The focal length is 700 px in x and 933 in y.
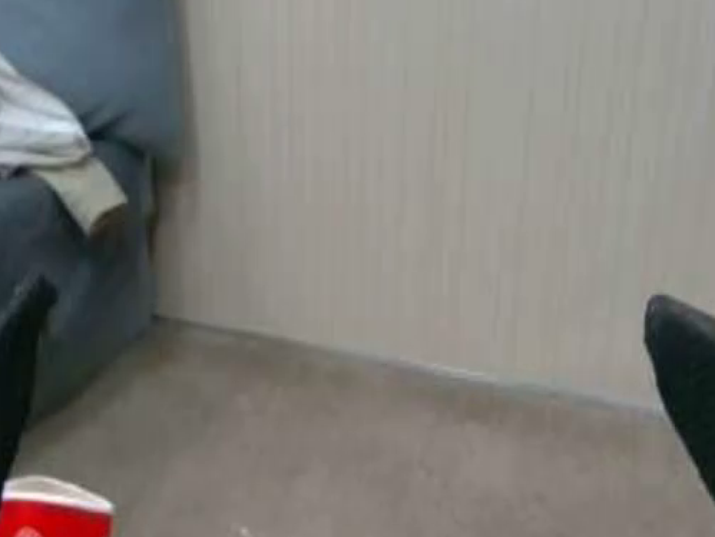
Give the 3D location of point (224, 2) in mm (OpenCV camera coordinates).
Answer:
(-214, -316, 1121)

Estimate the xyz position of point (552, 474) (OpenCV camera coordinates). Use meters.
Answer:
(0.251, 0.202, 0.921)

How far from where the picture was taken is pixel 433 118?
1058 millimetres

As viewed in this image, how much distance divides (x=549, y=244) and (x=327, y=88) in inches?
14.79

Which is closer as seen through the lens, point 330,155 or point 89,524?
point 89,524

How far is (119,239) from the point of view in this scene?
3.465 feet

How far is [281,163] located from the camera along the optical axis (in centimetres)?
114.5

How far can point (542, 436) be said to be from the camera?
3.254ft

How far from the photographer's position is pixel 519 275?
3.499ft

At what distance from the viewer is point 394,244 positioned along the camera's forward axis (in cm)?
111.4

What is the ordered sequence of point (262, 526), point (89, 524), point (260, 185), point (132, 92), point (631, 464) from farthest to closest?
point (260, 185) → point (132, 92) → point (631, 464) → point (262, 526) → point (89, 524)

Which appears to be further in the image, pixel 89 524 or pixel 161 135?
pixel 161 135

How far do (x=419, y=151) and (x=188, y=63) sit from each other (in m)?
0.400

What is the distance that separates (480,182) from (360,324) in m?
0.261

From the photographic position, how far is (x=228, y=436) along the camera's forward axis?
972 millimetres

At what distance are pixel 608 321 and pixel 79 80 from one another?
82.7 cm

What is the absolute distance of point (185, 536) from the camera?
79.5cm

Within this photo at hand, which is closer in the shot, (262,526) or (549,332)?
(262,526)

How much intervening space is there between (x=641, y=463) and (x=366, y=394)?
38.8 cm

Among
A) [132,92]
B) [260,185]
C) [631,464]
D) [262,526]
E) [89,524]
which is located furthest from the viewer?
[260,185]

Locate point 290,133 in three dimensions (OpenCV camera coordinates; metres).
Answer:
(-0.110, -0.160, 1.131)

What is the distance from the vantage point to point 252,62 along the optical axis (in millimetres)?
1128

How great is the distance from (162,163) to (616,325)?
0.759m
